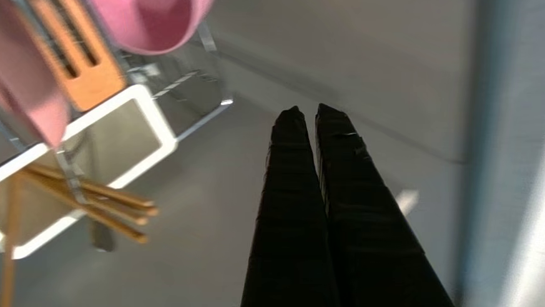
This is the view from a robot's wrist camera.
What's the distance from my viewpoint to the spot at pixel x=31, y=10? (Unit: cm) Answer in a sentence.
Along the camera's viewing axis, the spot at pixel x=31, y=10 is 32.6 cm out.
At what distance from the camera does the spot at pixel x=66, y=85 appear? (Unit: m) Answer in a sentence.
The spot at pixel x=66, y=85 lies at roughly 0.358 m from the camera.
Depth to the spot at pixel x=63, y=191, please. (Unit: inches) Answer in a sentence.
The spot at pixel x=63, y=191 is at a depth of 13.9 in.
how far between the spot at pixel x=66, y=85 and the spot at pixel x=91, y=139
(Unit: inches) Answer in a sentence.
In the real scene, the spot at pixel x=66, y=85 and the spot at pixel x=91, y=139 are separated by 2.1 in, point to point.
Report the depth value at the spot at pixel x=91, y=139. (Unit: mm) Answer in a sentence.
The range from the camera to the spot at pixel x=91, y=139 is 380 mm.
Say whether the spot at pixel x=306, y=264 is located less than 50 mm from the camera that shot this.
no
